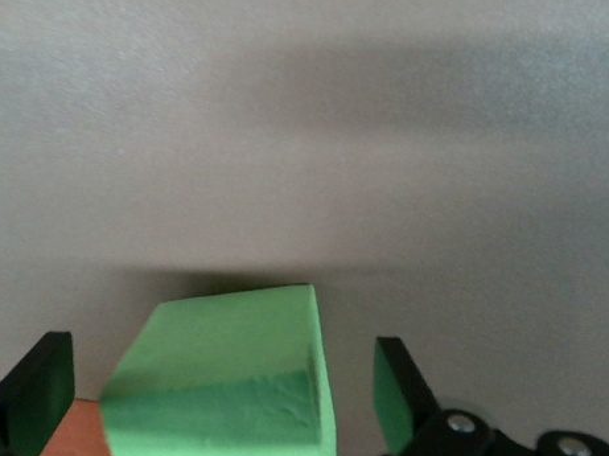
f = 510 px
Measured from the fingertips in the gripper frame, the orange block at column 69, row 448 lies 5.7 cm to the left, 3.9 cm down and 1.4 cm forward.
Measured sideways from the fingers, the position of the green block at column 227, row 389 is 0.3 cm to the right.
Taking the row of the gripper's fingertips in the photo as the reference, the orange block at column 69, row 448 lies below it.
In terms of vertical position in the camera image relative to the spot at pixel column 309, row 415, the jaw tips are further up.
